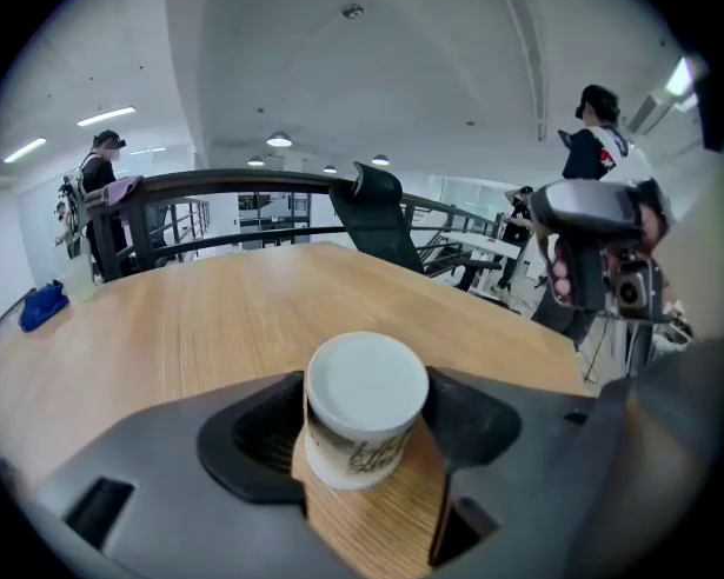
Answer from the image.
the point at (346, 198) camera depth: 65 cm
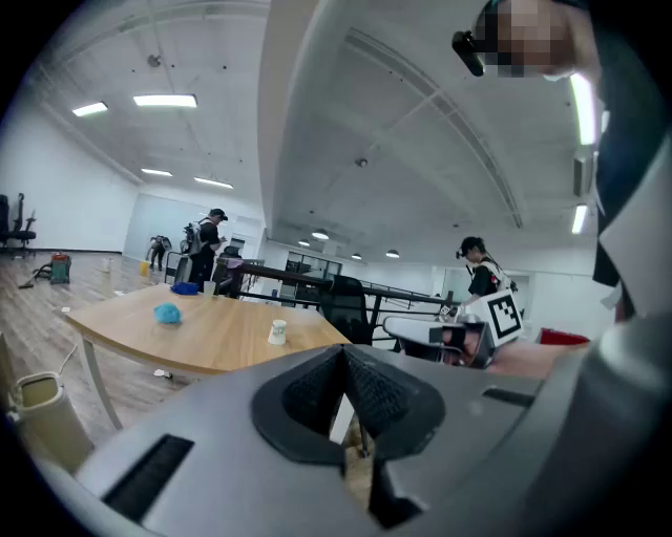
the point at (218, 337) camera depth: 51 cm
